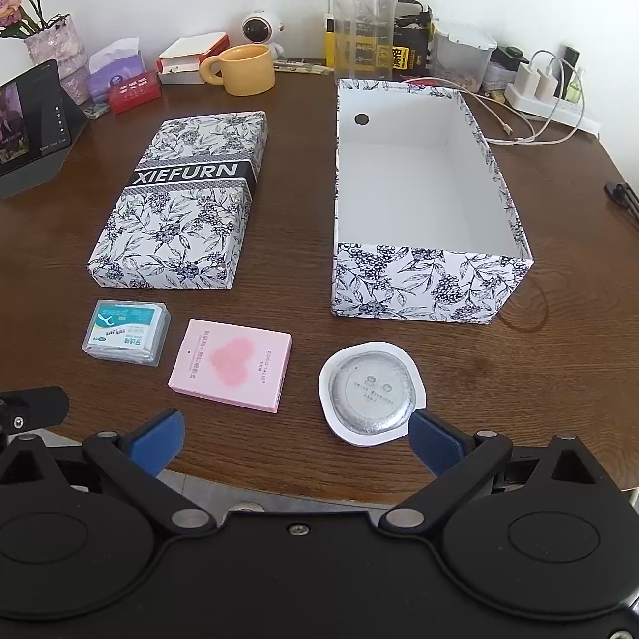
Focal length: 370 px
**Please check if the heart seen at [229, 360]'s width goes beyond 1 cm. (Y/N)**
Y

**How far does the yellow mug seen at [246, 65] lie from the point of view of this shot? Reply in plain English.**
It's roughly 48.5 cm from the lens.

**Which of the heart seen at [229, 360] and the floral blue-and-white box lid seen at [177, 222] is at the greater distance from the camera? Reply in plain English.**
The floral blue-and-white box lid is the more distant one.

